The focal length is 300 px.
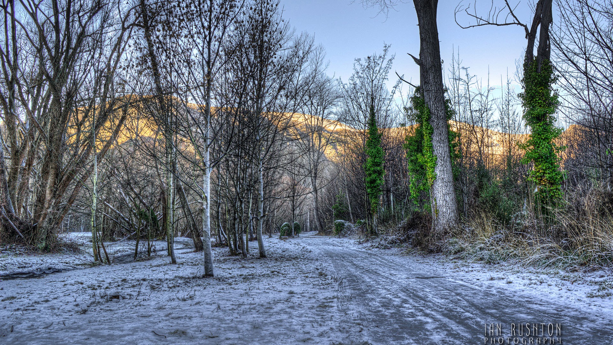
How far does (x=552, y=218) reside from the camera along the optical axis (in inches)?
275

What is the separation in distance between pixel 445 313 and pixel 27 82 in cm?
1286

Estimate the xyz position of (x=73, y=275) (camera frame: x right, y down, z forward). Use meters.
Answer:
(-4.35, 1.93, 5.64)

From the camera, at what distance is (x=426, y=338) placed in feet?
7.48

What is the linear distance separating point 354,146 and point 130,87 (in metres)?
14.9

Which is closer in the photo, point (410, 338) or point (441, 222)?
point (410, 338)

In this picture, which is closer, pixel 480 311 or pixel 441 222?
pixel 480 311

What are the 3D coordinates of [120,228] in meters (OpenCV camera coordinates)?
(-9.59, 2.87, 15.55)

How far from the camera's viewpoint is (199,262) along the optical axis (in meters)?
7.52

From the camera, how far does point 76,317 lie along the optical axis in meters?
2.76

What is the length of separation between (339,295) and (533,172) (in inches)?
308

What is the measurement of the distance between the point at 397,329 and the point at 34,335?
2.79 meters

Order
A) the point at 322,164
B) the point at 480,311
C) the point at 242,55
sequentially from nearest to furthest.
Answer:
1. the point at 480,311
2. the point at 242,55
3. the point at 322,164

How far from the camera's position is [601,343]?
7.16 ft

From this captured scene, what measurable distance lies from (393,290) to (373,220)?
11.9 m

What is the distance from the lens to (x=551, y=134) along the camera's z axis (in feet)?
27.8

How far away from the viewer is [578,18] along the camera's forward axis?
561 cm

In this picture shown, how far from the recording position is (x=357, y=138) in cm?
1991

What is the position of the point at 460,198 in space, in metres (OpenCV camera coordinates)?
(6.42, 1.10, 12.57)

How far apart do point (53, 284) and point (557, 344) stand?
6.26 m

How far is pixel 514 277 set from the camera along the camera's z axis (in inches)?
191

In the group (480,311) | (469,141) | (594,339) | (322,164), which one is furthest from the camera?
(322,164)

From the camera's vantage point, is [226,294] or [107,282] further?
[107,282]
